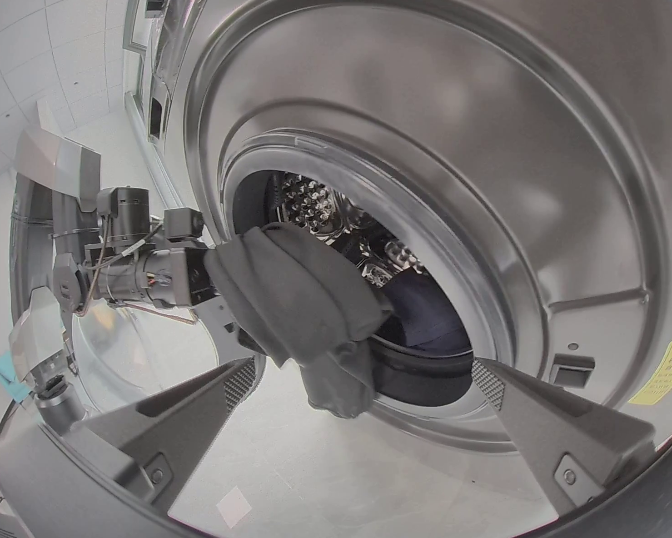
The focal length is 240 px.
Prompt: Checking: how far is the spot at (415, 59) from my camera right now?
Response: 5.6 cm

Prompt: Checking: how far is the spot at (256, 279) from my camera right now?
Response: 19.8 cm

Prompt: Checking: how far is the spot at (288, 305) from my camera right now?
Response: 19.6 cm

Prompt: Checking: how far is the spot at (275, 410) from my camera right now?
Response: 64.8 cm

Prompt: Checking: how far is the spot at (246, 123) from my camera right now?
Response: 13.8 cm

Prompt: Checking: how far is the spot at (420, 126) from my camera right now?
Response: 7.3 cm

